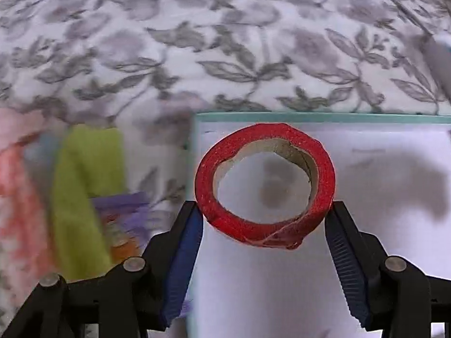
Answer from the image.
| gripper opening for the red tape roll (inches) | 2.1 |
| the green cloth depth from viewpoint (inches) | 8.4 |
| foreground pick, the floral bedspread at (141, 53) vs the red tape roll | red tape roll |
